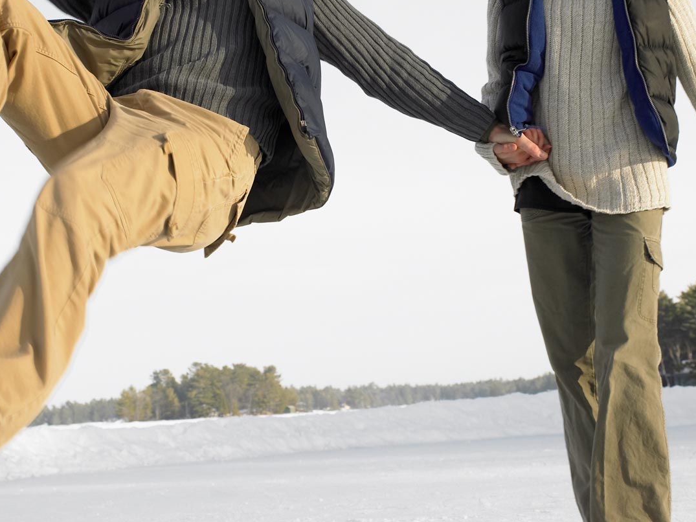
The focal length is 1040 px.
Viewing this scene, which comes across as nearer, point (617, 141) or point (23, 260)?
point (23, 260)

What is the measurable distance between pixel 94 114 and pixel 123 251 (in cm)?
45

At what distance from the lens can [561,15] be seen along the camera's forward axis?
3178 millimetres

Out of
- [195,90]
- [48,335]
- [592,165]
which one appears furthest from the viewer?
[592,165]

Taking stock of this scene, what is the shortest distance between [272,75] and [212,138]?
0.29 metres

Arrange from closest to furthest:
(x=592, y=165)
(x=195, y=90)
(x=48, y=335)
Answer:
(x=48, y=335) → (x=195, y=90) → (x=592, y=165)

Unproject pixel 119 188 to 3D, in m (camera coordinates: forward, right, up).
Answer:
(1.99, -0.44, 0.14)

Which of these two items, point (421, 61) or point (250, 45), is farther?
point (421, 61)

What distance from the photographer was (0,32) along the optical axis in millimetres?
2089

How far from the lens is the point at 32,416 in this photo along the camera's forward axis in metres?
1.84

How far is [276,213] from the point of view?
2836 mm

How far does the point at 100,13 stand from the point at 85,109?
39 centimetres

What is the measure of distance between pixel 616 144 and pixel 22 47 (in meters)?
1.75

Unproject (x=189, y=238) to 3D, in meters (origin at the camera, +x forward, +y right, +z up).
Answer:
(2.32, -0.36, 0.05)

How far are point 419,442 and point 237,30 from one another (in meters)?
11.2

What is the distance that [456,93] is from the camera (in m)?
3.17

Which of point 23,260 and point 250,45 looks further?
point 250,45

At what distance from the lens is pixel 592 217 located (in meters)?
3.13

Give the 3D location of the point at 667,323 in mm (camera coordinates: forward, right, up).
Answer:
(58539, 17549, -3368)

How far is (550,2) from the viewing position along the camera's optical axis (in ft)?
10.5

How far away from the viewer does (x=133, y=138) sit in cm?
213

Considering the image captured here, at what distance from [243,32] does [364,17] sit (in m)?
0.57

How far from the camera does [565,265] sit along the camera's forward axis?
318cm
